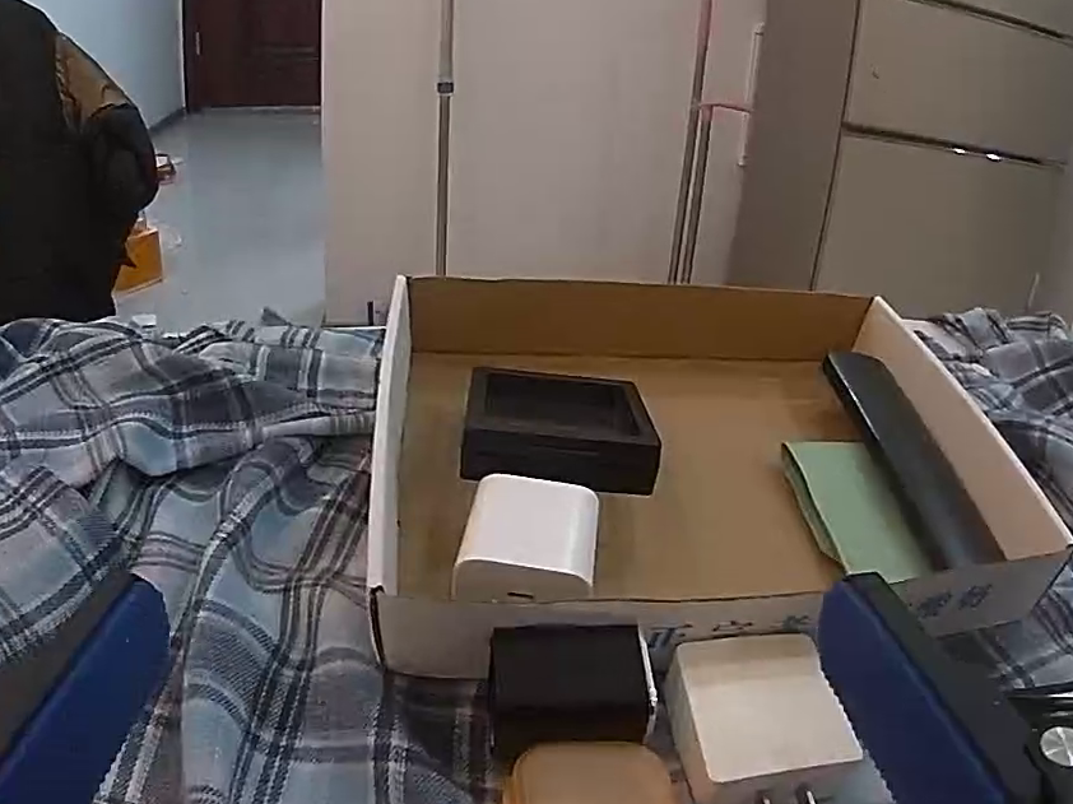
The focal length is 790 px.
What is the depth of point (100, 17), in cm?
284.5
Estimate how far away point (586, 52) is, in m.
1.549
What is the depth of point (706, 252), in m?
1.771
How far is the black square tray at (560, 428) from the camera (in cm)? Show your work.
Real size ≈ 6.8 cm
Edges: (464, 422), (661, 442)
Apparent size = sqrt((661 - 464)^2 + (442 - 422)^2) = 198 px
Distance = focal length * real size / apparent size = 790 * 6.8 / 198 = 27.1 cm
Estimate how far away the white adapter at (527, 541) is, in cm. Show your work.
Real size ≈ 4.1 cm
Edges: (463, 535), (596, 548)
Apparent size = sqrt((596 - 463)^2 + (548 - 535)^2) = 134 px
Distance = focal length * real size / apparent size = 790 * 4.1 / 134 = 24.2 cm
